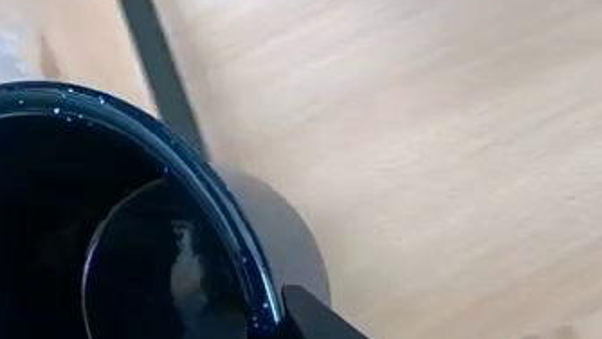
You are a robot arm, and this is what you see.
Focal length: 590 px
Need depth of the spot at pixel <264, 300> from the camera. 92 millimetres
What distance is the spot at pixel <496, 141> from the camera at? 208 millimetres
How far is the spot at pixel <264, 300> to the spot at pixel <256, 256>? 7 millimetres
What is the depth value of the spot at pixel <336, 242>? 215 millimetres
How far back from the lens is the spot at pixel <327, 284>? 210 millimetres
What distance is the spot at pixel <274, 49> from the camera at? 227 millimetres
